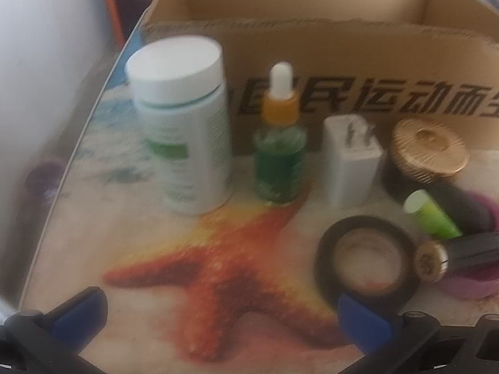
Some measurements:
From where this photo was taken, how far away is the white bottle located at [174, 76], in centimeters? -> approx. 16.0 centimeters
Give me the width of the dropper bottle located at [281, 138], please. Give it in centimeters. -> approx. 2.9 centimeters
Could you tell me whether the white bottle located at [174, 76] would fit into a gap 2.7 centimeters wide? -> no
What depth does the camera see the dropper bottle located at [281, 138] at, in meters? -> approx. 0.197 meters
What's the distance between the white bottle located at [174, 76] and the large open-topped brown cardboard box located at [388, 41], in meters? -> approx. 0.133 meters
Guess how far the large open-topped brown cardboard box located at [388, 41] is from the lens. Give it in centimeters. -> approx. 18.7 centimeters
